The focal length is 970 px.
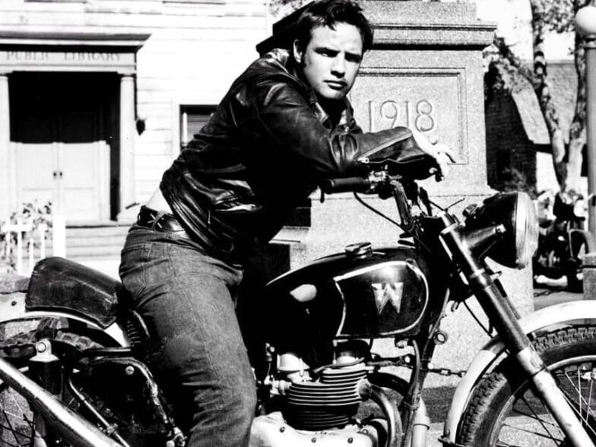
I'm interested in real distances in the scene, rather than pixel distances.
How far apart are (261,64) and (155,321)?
0.89m

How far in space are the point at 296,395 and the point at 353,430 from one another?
22cm

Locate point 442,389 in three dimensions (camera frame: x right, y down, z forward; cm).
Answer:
(83, 95, 554)

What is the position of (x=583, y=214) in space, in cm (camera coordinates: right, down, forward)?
(430, -13, 1446)

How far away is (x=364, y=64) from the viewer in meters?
5.98

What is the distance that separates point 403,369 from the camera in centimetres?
532

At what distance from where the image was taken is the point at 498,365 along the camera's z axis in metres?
3.10

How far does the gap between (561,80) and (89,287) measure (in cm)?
3609

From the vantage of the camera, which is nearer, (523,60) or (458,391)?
(458,391)

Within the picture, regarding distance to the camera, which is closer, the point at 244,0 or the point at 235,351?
the point at 235,351

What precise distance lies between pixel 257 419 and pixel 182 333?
0.38 meters

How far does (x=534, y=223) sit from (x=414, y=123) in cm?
306

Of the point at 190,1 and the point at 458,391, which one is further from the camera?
the point at 190,1

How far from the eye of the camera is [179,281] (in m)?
3.13

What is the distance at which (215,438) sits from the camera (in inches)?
121

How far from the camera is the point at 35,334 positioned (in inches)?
137

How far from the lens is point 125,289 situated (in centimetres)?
325

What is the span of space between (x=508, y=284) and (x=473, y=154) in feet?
2.79

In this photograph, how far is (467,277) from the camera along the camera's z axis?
9.96ft

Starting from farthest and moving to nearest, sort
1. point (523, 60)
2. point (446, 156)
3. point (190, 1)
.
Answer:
point (523, 60) → point (190, 1) → point (446, 156)

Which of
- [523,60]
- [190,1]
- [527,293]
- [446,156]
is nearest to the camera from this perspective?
[446,156]

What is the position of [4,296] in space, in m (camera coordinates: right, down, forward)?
(-1.53, 0.38, 5.13)

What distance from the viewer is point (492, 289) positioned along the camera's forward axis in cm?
304
